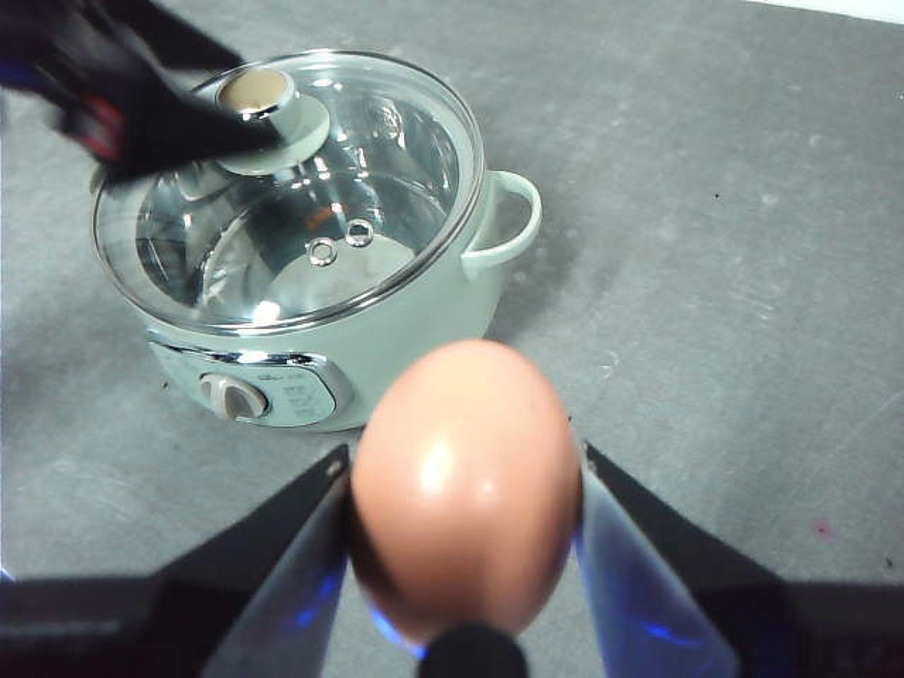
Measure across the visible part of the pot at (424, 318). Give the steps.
Physical span ~ 23.6 cm
Opposite edges: (152, 350), (470, 113)
Span in pixels = sqrt((470 - 152)**2 + (350 - 113)**2) = 397 px
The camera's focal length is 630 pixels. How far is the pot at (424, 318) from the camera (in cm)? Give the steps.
Depth = focal length * physical span / span in pixels = 630 * 23.6 / 397 = 37.5 cm
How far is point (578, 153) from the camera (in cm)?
57.0
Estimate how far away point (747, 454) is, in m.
0.40
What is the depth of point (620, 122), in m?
0.59
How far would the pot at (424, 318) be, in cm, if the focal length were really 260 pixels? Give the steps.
Depth = focal length * physical span / span in pixels = 260 * 23.6 / 397 = 15.5 cm
